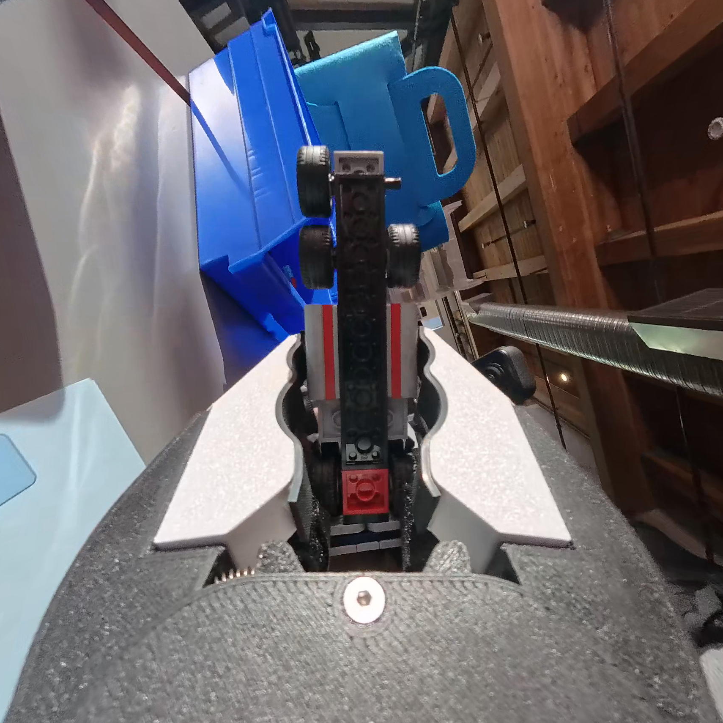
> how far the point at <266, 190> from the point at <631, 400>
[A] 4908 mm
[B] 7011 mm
A
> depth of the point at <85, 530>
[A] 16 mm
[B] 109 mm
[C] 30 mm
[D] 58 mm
B
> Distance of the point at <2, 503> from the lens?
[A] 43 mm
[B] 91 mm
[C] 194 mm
B
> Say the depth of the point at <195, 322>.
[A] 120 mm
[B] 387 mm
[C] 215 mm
C
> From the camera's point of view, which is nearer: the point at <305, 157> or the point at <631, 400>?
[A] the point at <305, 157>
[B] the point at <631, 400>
A
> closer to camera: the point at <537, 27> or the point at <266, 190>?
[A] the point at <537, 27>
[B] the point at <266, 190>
B
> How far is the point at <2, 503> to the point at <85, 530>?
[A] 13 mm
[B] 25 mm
B
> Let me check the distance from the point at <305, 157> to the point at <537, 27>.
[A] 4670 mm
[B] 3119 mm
A
